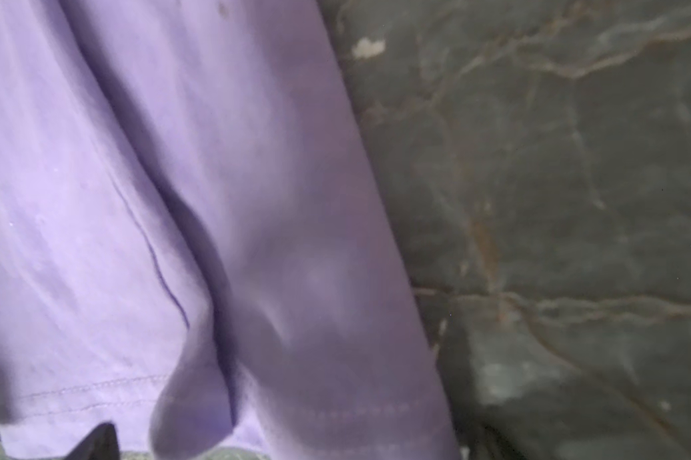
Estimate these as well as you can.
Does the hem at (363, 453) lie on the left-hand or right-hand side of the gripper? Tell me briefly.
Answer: Right, no doubt.
